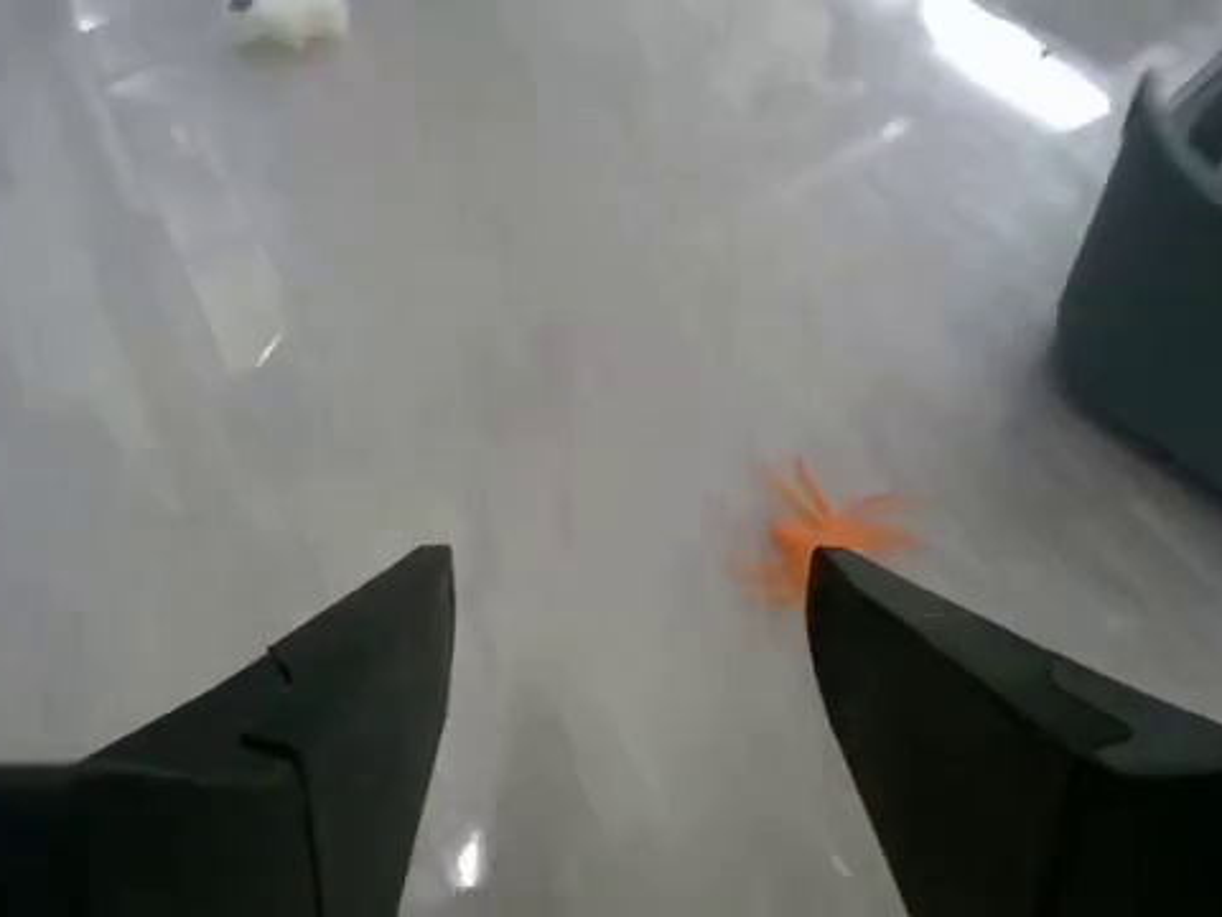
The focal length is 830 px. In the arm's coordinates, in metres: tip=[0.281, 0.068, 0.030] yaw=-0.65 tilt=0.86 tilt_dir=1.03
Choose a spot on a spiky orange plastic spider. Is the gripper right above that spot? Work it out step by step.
Spiky orange plastic spider: at (813, 526)
Where the gripper would land: (664, 679)
Error right in the picture ≈ 0.030 m
Error up in the picture ≈ 0.029 m
Picture right, in the arm's axes = (cos(yaw), sin(yaw)) = (cos(-0.65), sin(-0.65)) = (0.796, -0.605)
Picture up, in the arm's axes = (-sin(yaw), cos(yaw)) = (0.605, 0.796)
Move = error right × picture right + error up × picture up = 0.030 × (0.796, -0.605) + 0.029 × (0.605, 0.796) = (0.041, 0.005) m
Target = tip + move = (0.281, 0.068) + (0.041, 0.005) = (0.322, 0.073) m
Distance to move = √(0.041² + 0.005²) = 0.041 m
Lined up (within 0.02 m)? 0.041 ≥ 0.02, so no
